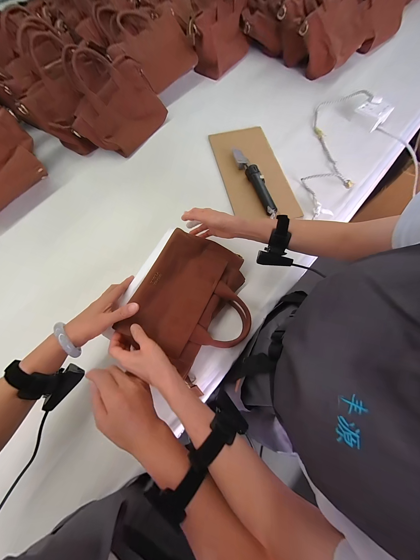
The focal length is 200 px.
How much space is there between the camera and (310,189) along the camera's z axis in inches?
24.74

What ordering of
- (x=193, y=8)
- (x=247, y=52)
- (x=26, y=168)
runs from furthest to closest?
(x=247, y=52), (x=193, y=8), (x=26, y=168)

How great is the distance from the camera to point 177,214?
82.9 cm

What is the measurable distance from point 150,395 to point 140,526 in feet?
0.592

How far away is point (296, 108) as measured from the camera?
0.882 metres

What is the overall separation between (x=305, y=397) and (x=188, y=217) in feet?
1.264

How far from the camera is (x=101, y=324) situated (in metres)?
0.332

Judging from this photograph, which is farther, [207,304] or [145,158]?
[145,158]

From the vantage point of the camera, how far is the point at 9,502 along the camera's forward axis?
327 mm

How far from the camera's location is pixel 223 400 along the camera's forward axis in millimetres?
332

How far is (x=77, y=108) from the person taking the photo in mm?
602

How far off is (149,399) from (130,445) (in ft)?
0.191

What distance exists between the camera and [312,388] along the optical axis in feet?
0.638

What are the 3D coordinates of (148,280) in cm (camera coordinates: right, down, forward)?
(-12.0, 0.1, 38.6)

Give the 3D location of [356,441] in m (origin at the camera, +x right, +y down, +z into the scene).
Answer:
(0.103, 0.114, 0.145)

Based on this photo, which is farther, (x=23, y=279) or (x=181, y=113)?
(x=181, y=113)

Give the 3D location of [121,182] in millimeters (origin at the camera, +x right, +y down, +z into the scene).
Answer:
(-335, -366, 747)

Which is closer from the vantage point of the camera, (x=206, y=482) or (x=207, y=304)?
(x=206, y=482)

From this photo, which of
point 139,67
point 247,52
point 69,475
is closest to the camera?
point 69,475

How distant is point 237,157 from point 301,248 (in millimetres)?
407

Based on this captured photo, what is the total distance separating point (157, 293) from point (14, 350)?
81.0 centimetres

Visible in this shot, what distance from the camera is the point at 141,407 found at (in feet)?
0.948

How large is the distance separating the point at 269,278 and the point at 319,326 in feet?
0.924
